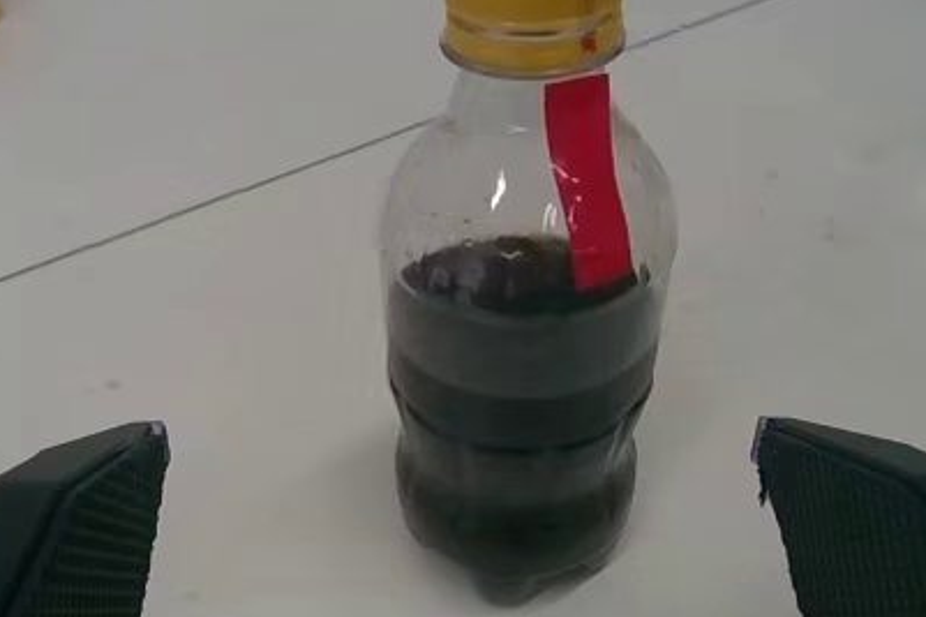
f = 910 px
Measured end to end, the red strip is approximately 3.6cm.
From the lens, the bottle seen at (532,220) is about 15.7cm away.
The red strip sits 14.7cm from the camera.
The estimated distance from the bottle seen at (532,220) to the red strip seen at (578,105) is 2.1cm.
